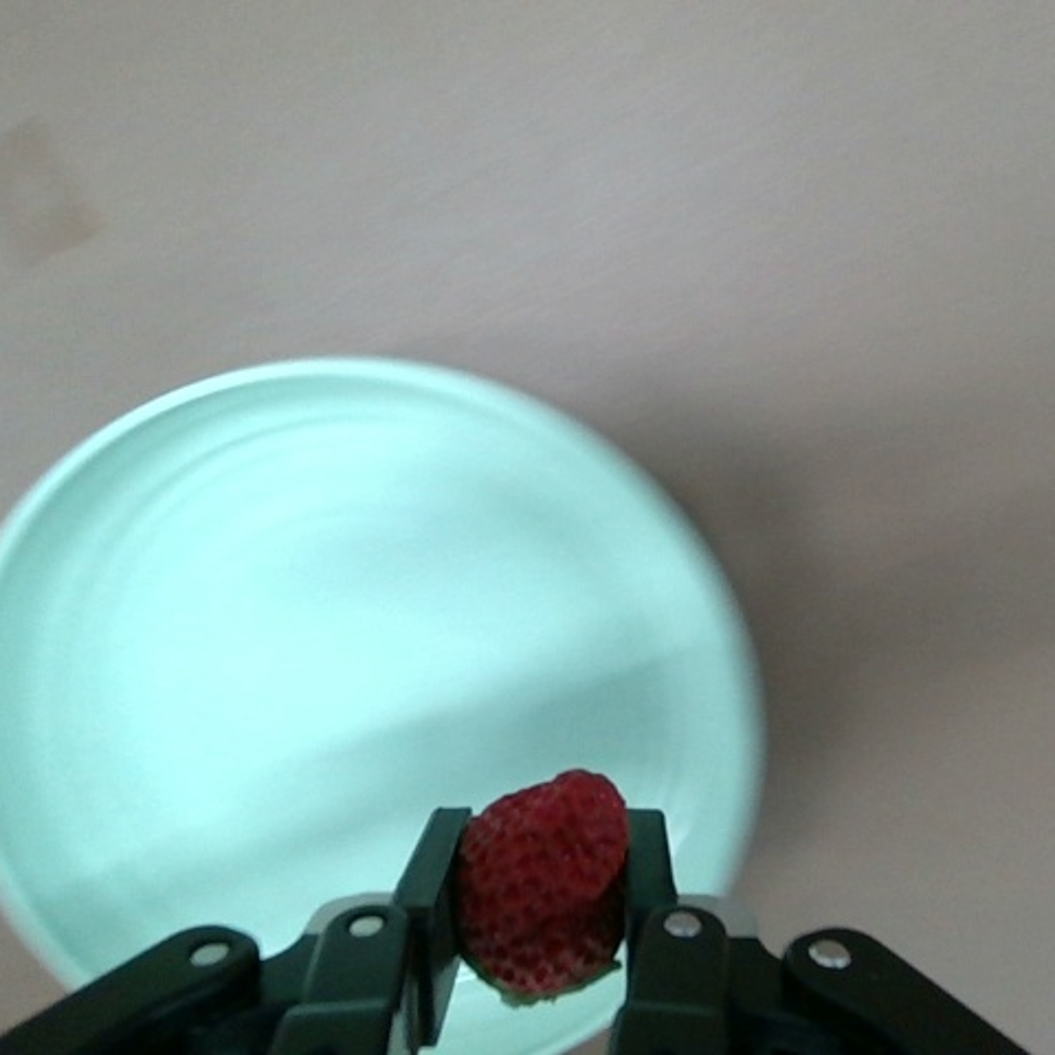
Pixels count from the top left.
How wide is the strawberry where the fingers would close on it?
Something like 2.7 cm.

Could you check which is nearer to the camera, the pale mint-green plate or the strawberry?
The strawberry is closest.

